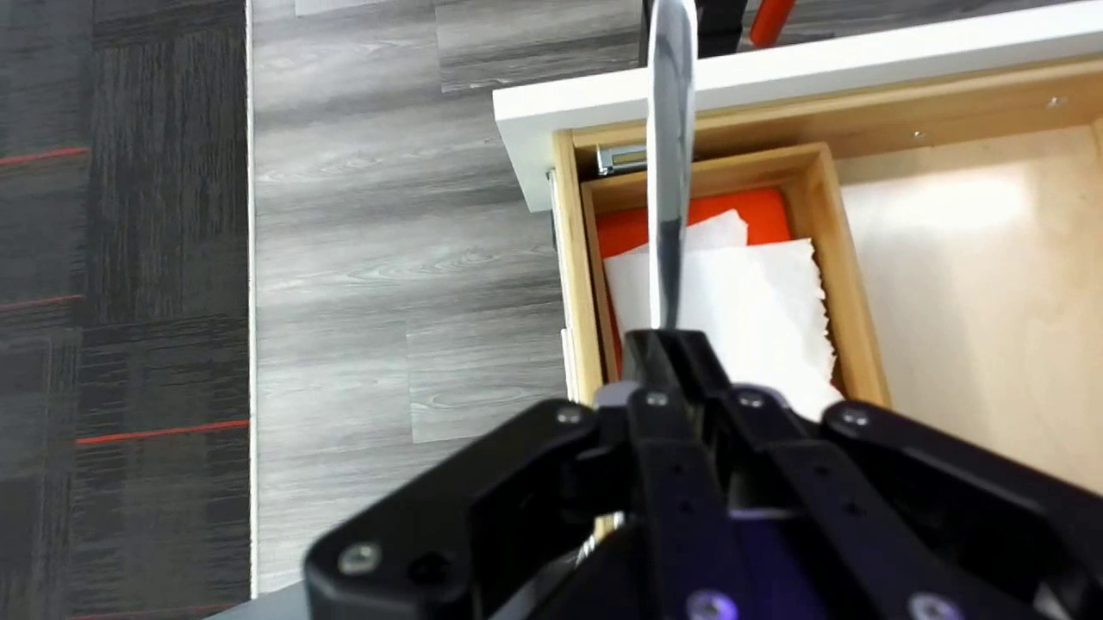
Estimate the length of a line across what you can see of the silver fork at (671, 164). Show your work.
True size ≈ 1.2 cm
Opposite edges: (647, 163), (691, 165)
Apparent size = sqrt((691 - 647)^2 + (165 - 163)^2) = 44 px
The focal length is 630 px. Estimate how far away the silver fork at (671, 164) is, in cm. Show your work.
Depth = focal length * true size / apparent size = 630 * 1.2 / 44 = 17.2 cm
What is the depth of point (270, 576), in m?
1.127
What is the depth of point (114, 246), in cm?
128.0
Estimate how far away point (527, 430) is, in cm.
11.5
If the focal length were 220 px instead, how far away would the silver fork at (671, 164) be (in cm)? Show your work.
Depth = focal length * true size / apparent size = 220 * 1.2 / 44 = 6.0 cm
